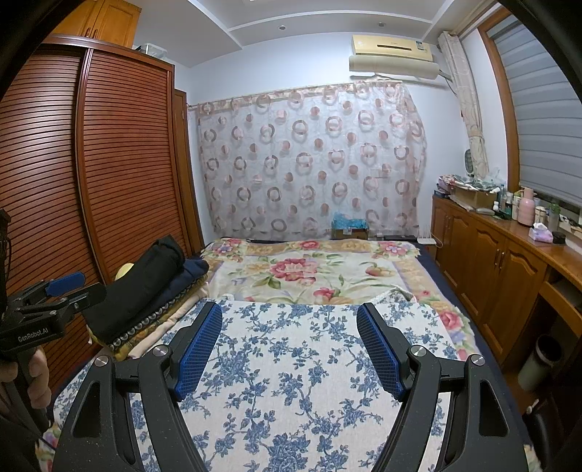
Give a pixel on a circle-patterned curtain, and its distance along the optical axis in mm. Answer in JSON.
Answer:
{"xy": [309, 160], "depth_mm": 1979}

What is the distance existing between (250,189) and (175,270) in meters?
1.85

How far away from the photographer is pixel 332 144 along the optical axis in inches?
74.22

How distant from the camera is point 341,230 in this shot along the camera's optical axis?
6.350 feet

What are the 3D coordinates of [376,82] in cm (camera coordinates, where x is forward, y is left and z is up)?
(156.6, -80.3, 153.3)

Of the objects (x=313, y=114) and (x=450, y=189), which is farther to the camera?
(x=313, y=114)

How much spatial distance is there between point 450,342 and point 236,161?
2.22 m

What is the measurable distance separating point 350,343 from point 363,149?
1907 millimetres

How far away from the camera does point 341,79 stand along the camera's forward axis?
1.63 m

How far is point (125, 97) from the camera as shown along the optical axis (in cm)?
71.0

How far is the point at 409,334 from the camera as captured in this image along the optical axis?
34.6cm

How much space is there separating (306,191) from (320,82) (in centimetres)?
109.1

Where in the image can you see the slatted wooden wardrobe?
[91,174]

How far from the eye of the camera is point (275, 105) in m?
1.83

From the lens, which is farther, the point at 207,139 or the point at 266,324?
the point at 207,139

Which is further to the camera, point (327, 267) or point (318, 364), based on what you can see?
point (327, 267)

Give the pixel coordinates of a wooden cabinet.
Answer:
(491,261)

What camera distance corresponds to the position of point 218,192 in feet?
7.33

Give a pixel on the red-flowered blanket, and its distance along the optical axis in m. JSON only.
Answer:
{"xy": [309, 272], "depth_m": 1.135}

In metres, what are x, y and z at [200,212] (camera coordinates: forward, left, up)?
(2.263, 0.953, 0.378)

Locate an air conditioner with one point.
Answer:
[393, 58]

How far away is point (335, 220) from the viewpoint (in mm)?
2084
